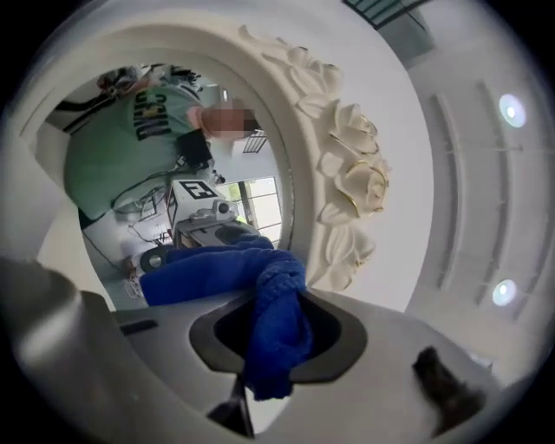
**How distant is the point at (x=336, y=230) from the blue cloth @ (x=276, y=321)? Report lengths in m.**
Around 0.076 metres.

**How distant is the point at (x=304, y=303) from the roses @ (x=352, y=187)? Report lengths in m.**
Around 0.092 metres.

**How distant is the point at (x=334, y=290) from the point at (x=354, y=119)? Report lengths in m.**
Around 0.148 metres.

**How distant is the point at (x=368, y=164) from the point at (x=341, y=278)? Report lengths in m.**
Around 0.098 metres.

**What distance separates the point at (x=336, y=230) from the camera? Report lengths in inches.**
Its depth is about 3.8 inches.

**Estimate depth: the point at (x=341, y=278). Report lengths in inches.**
4.1 inches or so.

